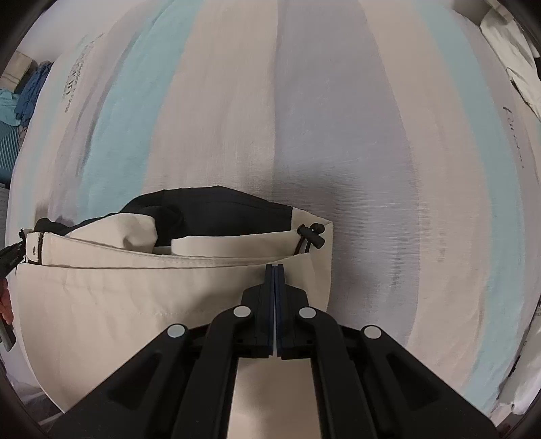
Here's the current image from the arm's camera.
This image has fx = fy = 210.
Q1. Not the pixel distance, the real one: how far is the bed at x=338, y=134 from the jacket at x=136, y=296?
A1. 0.240 meters

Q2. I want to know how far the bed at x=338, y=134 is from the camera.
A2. 0.199 meters

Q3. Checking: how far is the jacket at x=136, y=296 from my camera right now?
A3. 0.128 meters

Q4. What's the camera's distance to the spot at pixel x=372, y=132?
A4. 0.194 meters

